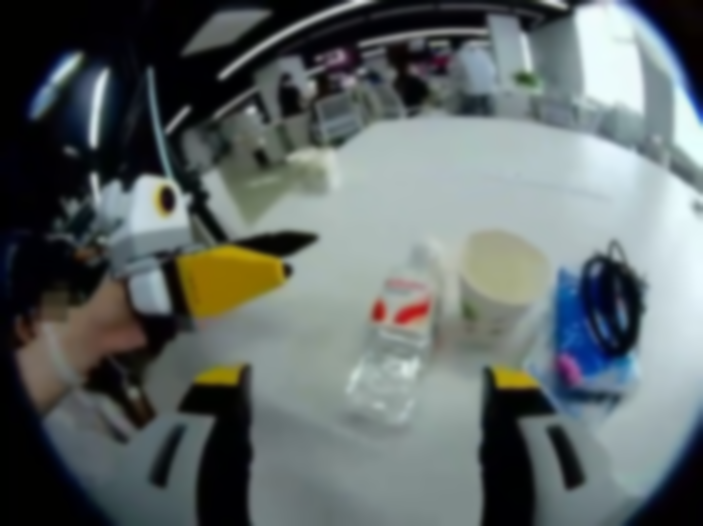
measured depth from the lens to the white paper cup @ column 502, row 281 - 13.0 centimeters
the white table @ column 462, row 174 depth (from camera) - 38.7 centimeters
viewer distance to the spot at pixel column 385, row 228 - 32.6 centimeters
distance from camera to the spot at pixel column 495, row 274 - 13.6 centimeters
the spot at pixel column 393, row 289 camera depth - 18.0 centimeters
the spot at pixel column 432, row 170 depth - 42.6 centimeters
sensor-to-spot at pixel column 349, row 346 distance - 21.4 centimeters
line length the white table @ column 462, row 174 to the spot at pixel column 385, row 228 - 20.8 centimeters
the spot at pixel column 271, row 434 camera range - 16.2 centimeters
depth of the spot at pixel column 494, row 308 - 12.7 centimeters
